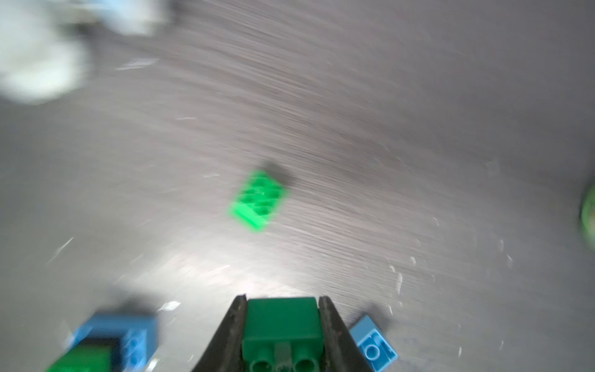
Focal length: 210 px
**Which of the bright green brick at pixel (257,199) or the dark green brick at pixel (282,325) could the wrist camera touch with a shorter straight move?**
the dark green brick

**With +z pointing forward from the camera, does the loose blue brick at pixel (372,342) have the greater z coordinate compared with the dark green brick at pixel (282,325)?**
yes

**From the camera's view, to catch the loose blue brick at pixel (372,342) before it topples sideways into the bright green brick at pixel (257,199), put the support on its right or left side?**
left

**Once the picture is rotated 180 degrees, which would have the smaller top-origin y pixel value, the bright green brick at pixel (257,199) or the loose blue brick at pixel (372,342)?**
the loose blue brick

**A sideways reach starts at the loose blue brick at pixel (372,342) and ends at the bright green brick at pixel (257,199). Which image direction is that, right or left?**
left

